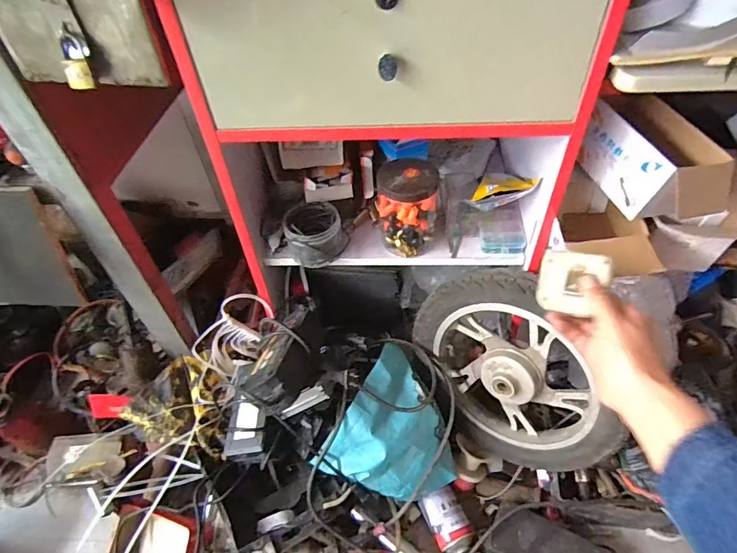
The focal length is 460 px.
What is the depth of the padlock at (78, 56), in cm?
46.4
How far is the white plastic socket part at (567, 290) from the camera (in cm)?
46.9
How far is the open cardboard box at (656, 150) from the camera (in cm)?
56.8
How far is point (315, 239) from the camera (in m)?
0.650
